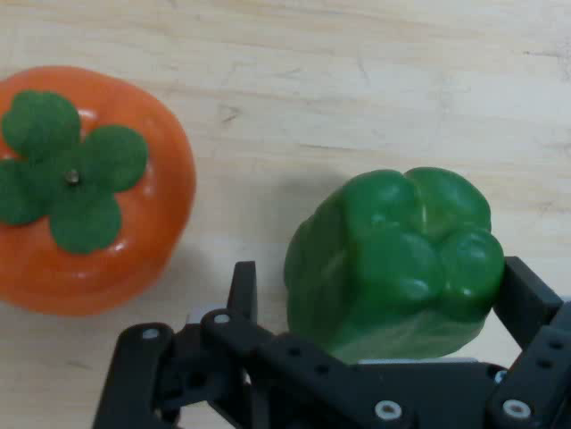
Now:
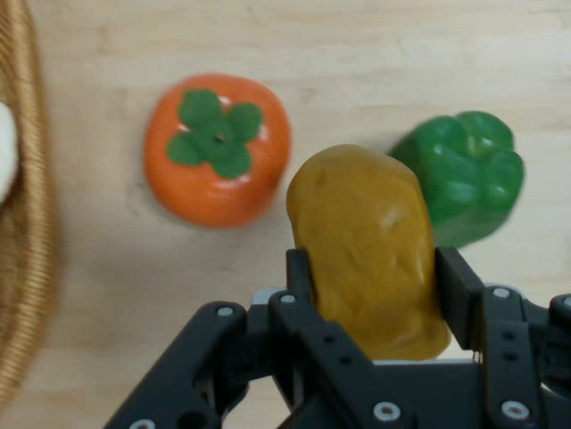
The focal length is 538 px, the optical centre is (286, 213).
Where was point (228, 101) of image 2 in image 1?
[92, 118]
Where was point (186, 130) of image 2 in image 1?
[13, 159]
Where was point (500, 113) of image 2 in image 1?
[475, 177]
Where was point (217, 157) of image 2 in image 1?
[60, 212]
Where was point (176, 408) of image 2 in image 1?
on the gripper
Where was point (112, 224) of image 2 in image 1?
out of view
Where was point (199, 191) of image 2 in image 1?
[21, 266]
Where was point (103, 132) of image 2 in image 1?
out of view
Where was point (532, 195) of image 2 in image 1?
hidden
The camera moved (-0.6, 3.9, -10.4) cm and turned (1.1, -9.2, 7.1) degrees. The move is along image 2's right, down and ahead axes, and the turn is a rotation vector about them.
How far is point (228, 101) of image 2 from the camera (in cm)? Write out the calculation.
Match in image 1: (92, 118)
Lens distortion: small
Without the rotation = (92, 118) rotated by (-1.1, 9.2, -7.1) degrees = (176, 151)
Parallax in x = 176 - 228 = -52 px
Pixels from centre = 176 - 286 = -110 px
Depth = (focal length · move right - pixels from centre · move ahead) / parallax = (538 · (-0.6) - (-110) · (-10.4)) / (-52) = (-322.8 - 1144) / (-52) = -1466.8 / (-52) = 28.2 cm
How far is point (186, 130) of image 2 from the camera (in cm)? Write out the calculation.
Match in image 1: (13, 159)
Lens distortion: small
Without the rotation = (13, 159) rotated by (-1.1, 9.2, -7.1) degrees = (111, 199)
Parallax in x = 111 - 186 = -75 px
Pixels from centre = 111 - 286 = -175 px
Depth = (focal length · move right - pixels from centre · move ahead) / parallax = (538 · (-0.6) - (-175) · (-10.4)) / (-75) = (-322.8 - 1820) / (-75) = -2142.8 / (-75) = 28.6 cm
